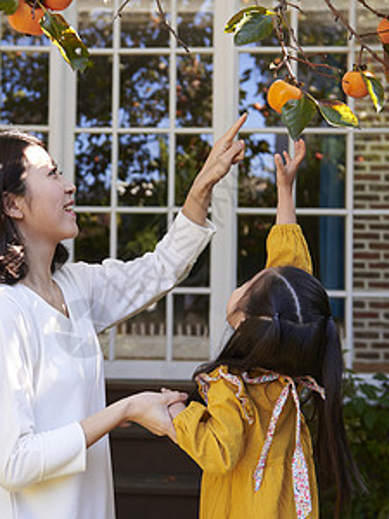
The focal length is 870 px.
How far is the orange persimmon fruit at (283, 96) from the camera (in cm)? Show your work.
Edge pixels: (269, 106), (296, 86)
Actual size ≈ 6.1 cm
Size in pixels = sqrt((296 - 269)^2 + (106 - 86)^2) = 34 px
Depth = focal length * actual size / size in pixels = 870 * 6.1 / 34 = 156.1 cm
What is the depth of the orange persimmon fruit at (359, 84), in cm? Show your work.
Edge pixels: (342, 76), (373, 76)
Actual size ≈ 5.4 cm
Size in pixels = 373 - 342 = 31 px
Depth = focal length * actual size / size in pixels = 870 * 5.4 / 31 = 151.5 cm
